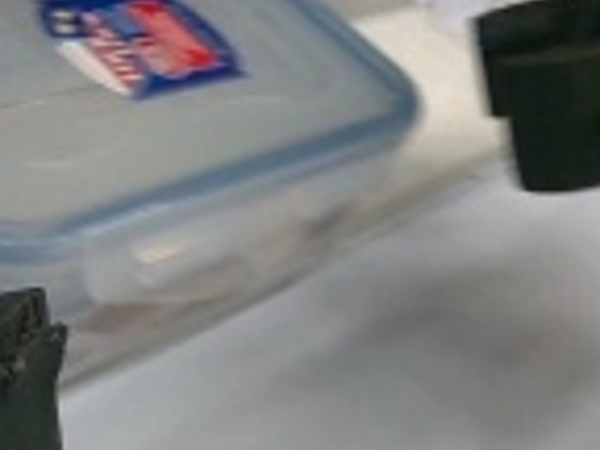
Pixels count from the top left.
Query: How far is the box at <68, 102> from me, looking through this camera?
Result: I'd say 17.8 cm.
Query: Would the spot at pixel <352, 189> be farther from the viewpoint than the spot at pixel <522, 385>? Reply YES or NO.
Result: NO
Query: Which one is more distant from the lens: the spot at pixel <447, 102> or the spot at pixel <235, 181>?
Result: The spot at pixel <447, 102>, by depth.
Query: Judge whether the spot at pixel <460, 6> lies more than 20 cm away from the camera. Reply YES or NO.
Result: YES
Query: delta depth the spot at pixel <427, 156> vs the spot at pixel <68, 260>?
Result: By about 14.1 cm.
